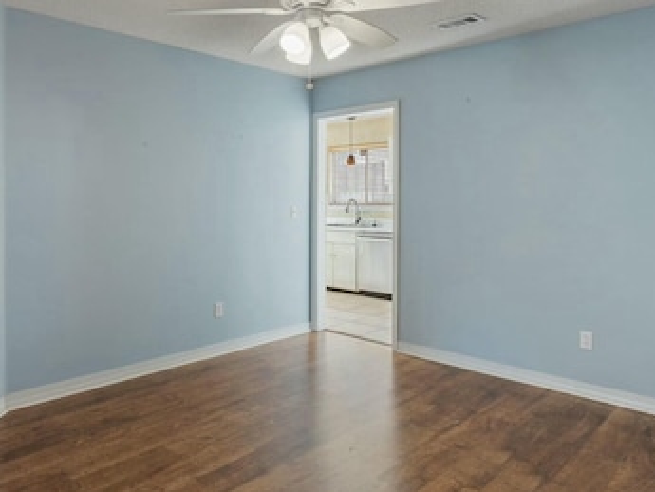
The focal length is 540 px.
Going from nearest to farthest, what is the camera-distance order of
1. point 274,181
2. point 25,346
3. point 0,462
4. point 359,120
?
point 0,462
point 25,346
point 274,181
point 359,120

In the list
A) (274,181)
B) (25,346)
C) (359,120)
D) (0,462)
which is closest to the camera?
(0,462)

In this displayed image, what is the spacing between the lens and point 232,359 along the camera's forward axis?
4467 millimetres

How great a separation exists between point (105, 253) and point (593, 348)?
336 cm

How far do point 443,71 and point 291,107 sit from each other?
4.82 ft

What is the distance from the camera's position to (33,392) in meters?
3.40

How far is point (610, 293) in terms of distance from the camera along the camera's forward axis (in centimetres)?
375

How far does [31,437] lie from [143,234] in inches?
61.1

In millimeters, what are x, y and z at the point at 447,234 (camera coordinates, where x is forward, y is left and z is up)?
(4491, -937, 112)

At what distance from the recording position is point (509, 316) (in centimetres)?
420

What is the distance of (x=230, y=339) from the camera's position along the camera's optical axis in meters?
4.70

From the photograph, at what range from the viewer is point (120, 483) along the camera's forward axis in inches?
99.8

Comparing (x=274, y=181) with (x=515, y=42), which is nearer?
(x=515, y=42)

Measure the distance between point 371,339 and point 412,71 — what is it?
2433mm

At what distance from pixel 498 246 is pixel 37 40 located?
11.6 ft

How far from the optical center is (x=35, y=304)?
337cm

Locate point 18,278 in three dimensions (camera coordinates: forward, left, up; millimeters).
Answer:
(3275, 1956, -200)

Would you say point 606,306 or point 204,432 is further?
point 606,306

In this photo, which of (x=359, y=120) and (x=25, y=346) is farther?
(x=359, y=120)

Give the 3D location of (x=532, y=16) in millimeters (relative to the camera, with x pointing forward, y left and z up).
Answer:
(3529, -1311, 1497)

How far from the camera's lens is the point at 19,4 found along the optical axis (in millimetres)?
3028

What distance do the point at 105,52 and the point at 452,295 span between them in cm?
321

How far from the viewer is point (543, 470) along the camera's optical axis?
2.86 meters
